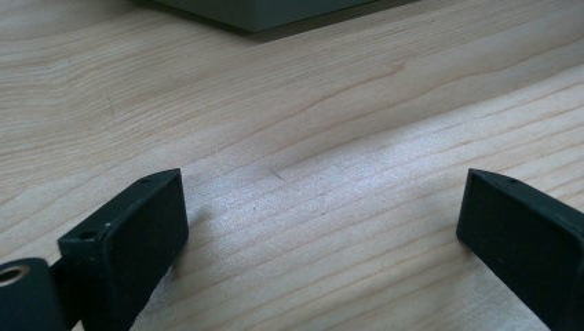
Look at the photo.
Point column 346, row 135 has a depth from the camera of 11.4 centimeters.
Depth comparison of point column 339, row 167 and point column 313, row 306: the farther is point column 339, row 167.
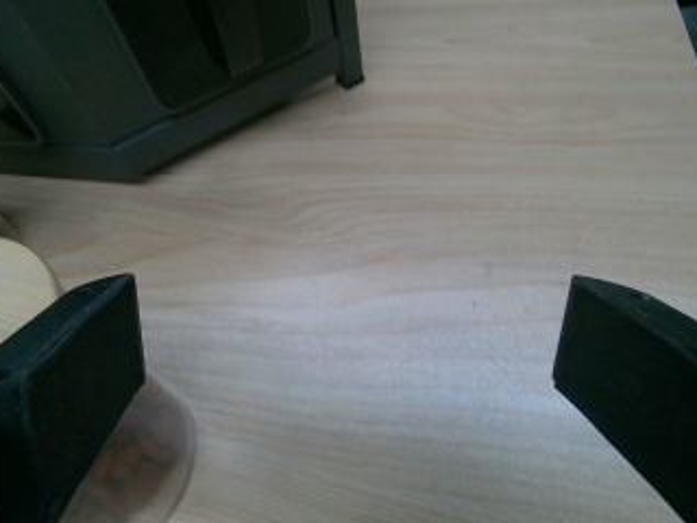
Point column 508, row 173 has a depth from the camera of 21.8 centimeters.
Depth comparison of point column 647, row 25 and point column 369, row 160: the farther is point column 647, row 25.
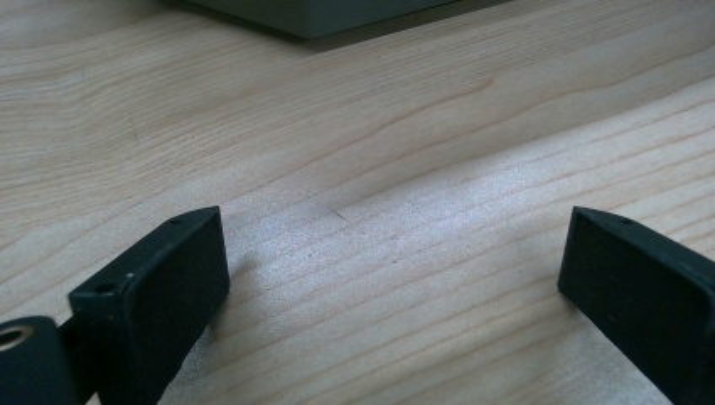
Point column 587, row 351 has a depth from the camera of 9.0 centimeters.
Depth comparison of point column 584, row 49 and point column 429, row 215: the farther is point column 584, row 49.
